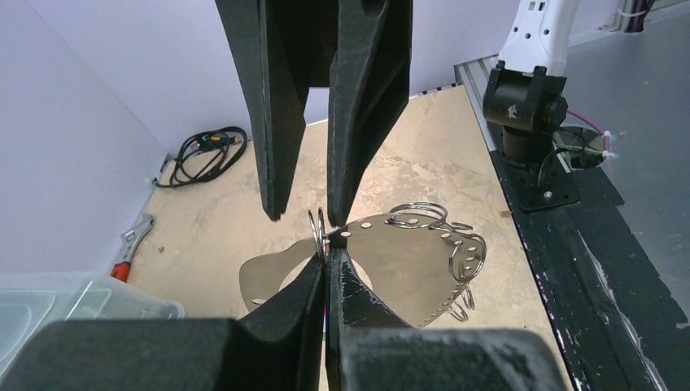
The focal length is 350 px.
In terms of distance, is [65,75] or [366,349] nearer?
[366,349]

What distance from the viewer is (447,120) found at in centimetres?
62.9

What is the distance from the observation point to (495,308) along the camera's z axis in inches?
15.46

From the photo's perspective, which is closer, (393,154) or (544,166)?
(544,166)

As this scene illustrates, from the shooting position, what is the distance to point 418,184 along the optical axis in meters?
0.552

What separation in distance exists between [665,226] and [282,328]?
0.481 m

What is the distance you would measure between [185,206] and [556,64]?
678 mm

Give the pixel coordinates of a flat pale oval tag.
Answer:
(408,273)

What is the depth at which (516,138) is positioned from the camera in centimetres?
45.8

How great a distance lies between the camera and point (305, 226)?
0.569 m

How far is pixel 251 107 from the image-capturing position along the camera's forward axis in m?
0.128

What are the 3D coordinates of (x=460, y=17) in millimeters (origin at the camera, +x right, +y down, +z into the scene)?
(207, -339, 650)

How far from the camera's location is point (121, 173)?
2.495 feet

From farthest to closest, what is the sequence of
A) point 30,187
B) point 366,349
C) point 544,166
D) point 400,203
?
point 30,187 > point 400,203 > point 544,166 > point 366,349

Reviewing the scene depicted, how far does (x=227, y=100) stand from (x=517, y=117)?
0.625m

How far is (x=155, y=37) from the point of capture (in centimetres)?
68.9

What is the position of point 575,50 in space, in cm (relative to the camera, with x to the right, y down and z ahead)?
(41.2, -27.0, 63.2)

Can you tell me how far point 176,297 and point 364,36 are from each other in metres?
0.566
